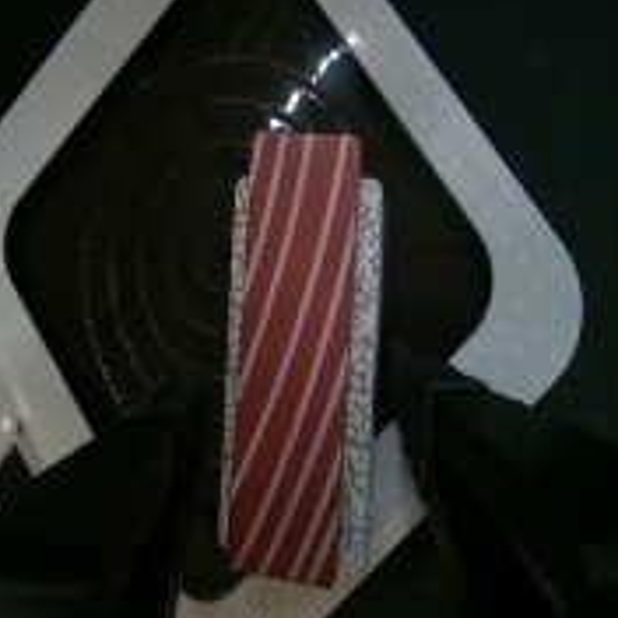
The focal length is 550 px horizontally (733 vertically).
Q1. Not the pixel distance, the real one: how far is the point seen at (33, 258) from point (40, 317) (m)?
A1. 0.014 m.

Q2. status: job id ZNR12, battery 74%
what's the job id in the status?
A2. it's ZNR12

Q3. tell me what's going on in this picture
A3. a red striped piece of what looks like toy nigiri sits between two black gripper fingers, over a dark dish with a wide pale border.

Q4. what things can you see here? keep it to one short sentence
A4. a toy-like piece of sushi, a dark dish with a pale rim, and two black gripper fingers.

Q5. distance point (22, 251) and point (426, 261)
[m]
A5. 0.124 m.

Q6. What's the depth of point (40, 317) in this frame (m)?
A6. 0.167 m.

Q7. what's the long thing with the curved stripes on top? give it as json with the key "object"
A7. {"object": "piece of nigiri sushi, probably a toy"}

Q8. Estimate depth: the point seen at (33, 258). [m]
A8. 0.168 m.

